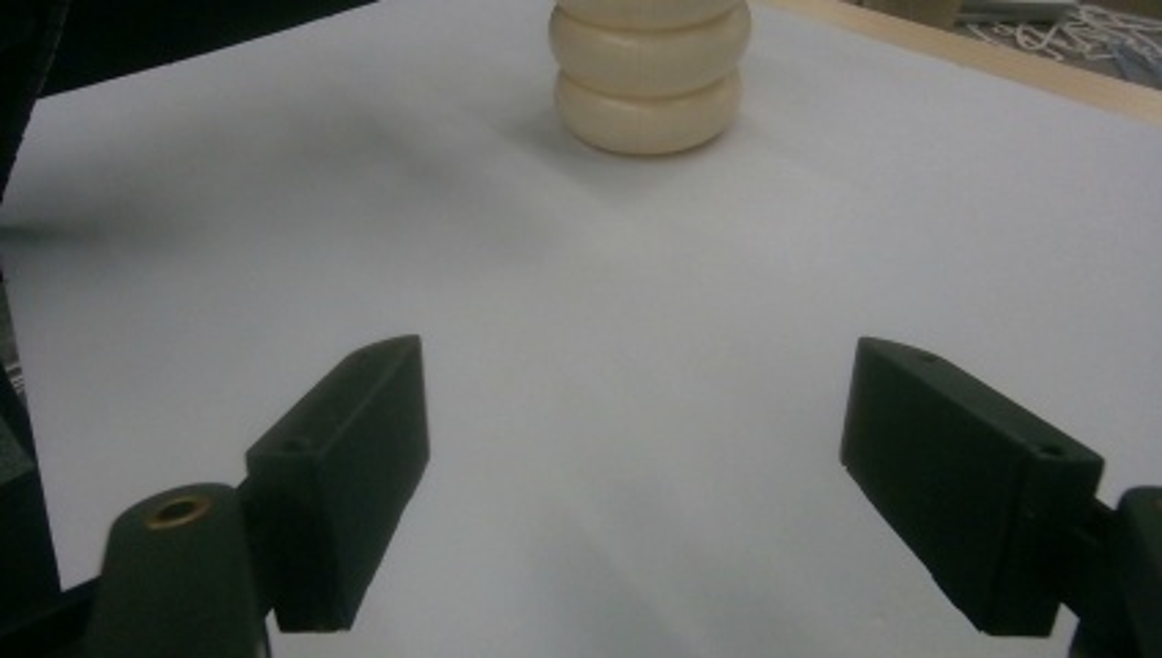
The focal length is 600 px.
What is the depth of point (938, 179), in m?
0.288
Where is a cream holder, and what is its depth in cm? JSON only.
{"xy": [648, 53], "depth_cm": 26.8}
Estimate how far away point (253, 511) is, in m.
0.067
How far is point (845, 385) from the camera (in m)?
0.213
